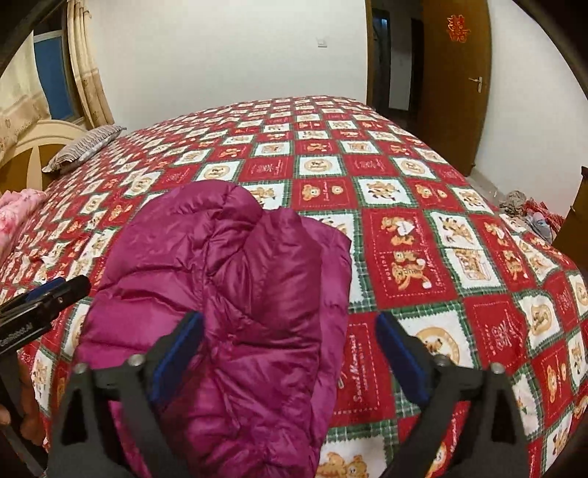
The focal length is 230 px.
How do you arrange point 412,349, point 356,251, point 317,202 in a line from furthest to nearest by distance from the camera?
point 317,202
point 356,251
point 412,349

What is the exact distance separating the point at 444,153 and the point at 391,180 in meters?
2.002

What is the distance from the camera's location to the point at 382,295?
191mm

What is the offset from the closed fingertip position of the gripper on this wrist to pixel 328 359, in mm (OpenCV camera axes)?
(25, 34, 3)

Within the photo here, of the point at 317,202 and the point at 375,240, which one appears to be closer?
the point at 375,240

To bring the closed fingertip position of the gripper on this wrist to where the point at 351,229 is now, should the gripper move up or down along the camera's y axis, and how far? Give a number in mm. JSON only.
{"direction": "up", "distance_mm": 61}

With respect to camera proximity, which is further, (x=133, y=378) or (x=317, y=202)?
(x=317, y=202)

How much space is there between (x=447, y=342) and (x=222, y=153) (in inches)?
19.69

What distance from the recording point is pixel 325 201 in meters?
0.296

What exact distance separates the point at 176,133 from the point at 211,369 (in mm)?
845

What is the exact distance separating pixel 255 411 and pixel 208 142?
0.590 metres

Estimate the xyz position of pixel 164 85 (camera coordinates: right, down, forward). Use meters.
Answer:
(-0.867, -1.160, 1.088)

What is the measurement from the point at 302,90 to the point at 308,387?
1.660 metres

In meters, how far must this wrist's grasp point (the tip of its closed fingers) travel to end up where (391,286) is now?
0.118

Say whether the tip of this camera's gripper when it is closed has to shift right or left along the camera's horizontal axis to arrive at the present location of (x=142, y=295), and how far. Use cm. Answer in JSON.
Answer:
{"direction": "left", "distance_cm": 11.5}

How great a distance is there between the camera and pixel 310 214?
0.277 meters

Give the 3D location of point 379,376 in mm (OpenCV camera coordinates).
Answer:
(69, 95, 142)

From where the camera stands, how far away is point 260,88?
1235 millimetres

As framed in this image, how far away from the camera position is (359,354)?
0.514 ft

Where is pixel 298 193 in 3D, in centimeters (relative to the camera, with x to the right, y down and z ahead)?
(1.4, -8.1, 31.4)

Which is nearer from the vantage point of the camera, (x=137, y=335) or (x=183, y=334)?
(x=183, y=334)

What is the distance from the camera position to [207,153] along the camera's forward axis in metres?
0.453

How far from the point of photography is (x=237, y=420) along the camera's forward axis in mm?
105

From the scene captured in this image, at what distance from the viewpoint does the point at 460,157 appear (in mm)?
1403

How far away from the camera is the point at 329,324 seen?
149mm

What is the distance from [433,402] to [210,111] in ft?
4.001

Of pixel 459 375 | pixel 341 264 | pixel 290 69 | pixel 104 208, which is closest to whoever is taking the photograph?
pixel 459 375
